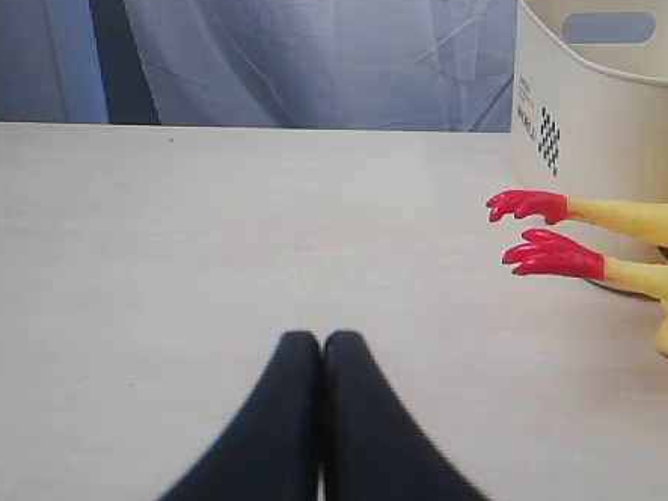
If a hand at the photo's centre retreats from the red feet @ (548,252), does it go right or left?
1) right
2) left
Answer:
2)
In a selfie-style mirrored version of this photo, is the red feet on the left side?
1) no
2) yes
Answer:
2)
